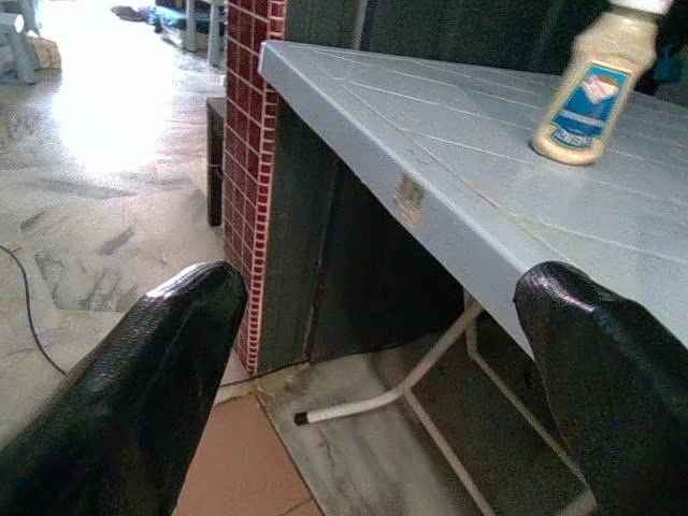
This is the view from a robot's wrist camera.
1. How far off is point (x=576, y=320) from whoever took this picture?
78 mm
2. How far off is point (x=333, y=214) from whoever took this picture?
797 mm
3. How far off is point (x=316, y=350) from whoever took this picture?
1010 mm
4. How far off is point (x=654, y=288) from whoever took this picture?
241 mm
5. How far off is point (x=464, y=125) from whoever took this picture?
426 mm
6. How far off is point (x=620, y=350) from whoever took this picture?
67 mm
